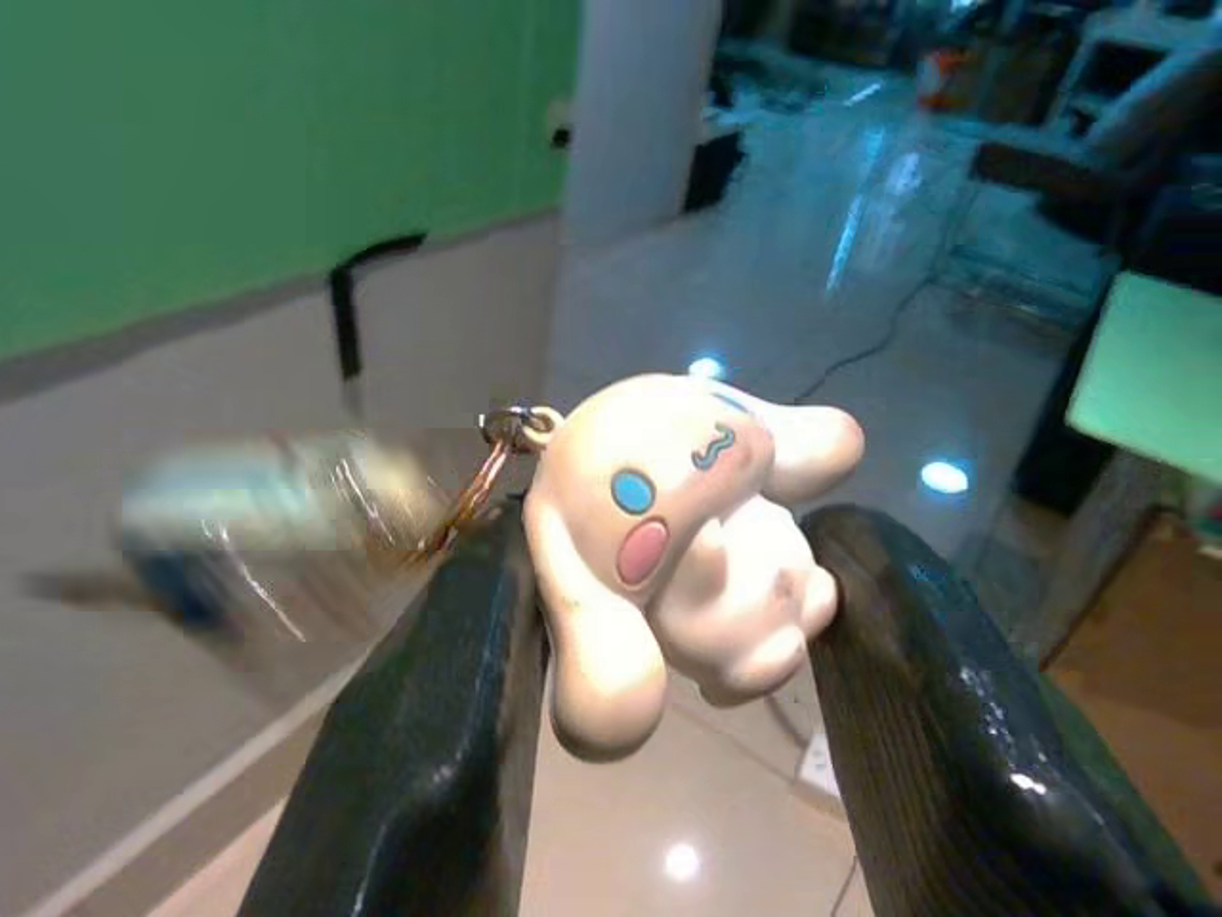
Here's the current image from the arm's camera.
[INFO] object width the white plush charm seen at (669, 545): 3.4 cm.
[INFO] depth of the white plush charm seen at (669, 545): 8.2 cm.
